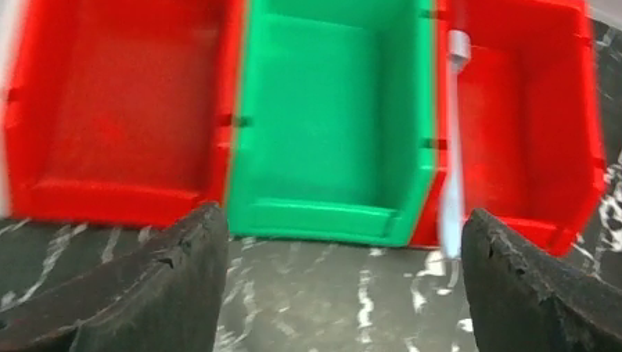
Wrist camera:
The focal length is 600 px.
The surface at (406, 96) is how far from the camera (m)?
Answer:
about 0.385 metres
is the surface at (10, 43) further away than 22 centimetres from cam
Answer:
yes
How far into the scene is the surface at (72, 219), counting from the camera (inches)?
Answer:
about 14.2 inches
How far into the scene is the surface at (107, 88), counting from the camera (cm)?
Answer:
about 40.8 centimetres
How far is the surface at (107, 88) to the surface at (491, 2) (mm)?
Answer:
about 269 millimetres
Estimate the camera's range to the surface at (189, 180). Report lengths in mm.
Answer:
about 403 millimetres
